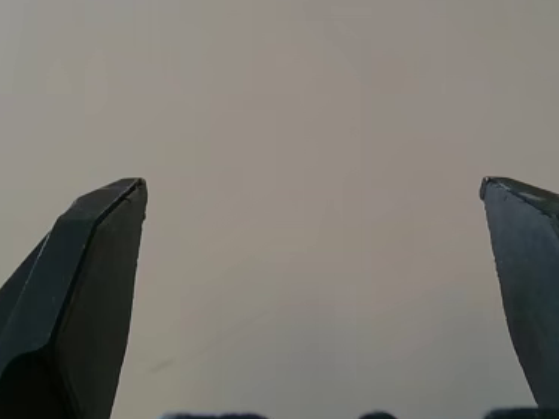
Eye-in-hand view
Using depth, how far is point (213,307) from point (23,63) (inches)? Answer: The straight-line distance between point (213,307) and point (23,63) is 6.7 in.
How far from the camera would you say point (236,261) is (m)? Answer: Along the camera's viewing axis, point (236,261) is 0.222 m out.
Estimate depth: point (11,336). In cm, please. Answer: The range from the camera to point (11,336) is 7.5 cm.
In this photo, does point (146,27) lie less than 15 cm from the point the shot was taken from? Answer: Nope.
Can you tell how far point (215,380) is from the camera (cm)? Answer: Point (215,380) has a depth from the camera of 19.5 cm.
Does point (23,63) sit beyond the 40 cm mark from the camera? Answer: Nope.
